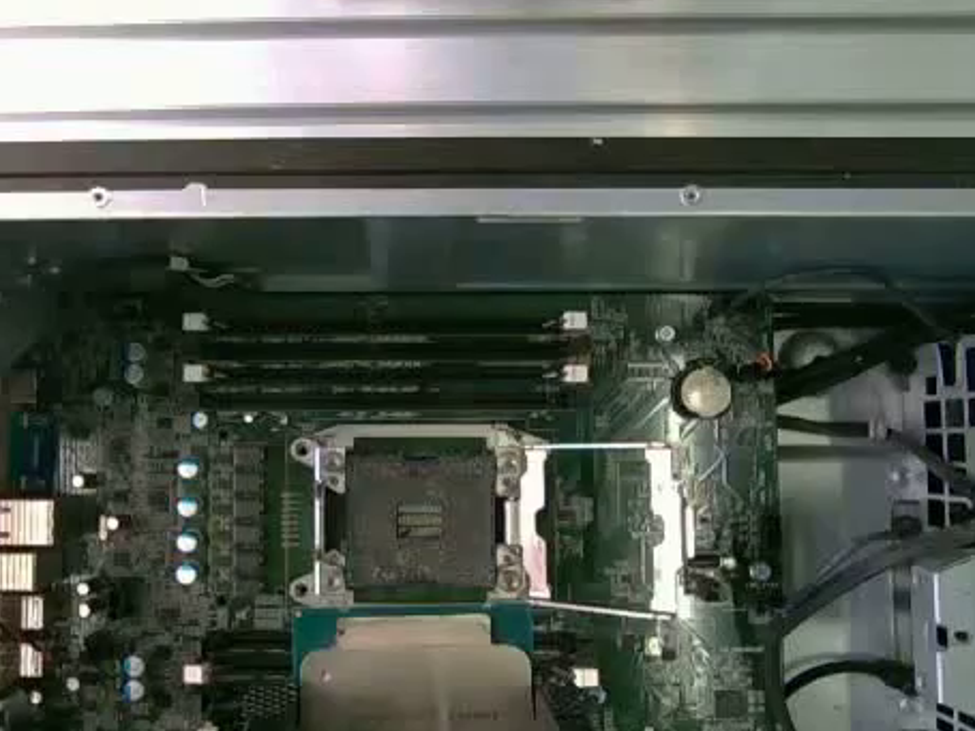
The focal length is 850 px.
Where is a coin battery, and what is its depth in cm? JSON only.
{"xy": [703, 391], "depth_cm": 33.5}
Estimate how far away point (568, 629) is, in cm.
33.4
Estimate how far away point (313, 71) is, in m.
0.372
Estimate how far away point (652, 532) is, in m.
0.337
